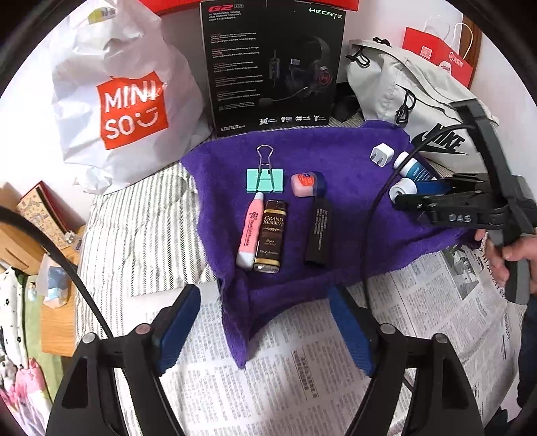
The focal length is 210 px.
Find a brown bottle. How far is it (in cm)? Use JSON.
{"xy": [273, 240], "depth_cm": 19.1}
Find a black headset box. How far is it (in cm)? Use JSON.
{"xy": [274, 64], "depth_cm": 22.4}
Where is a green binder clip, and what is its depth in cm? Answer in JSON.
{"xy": [265, 179], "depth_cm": 23.0}
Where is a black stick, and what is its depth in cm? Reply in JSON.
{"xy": [319, 235], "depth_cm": 19.2}
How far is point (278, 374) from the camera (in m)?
0.14
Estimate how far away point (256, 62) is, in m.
0.22
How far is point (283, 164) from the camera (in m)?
0.26
